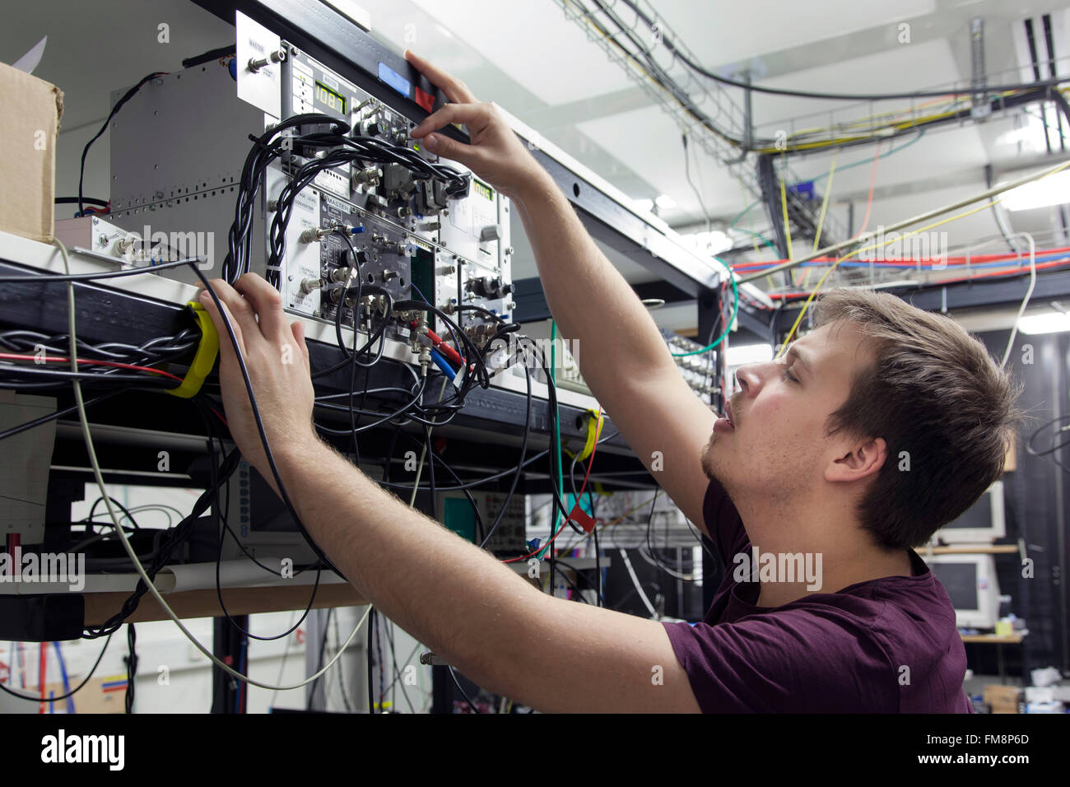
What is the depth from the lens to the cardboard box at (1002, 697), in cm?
383.8
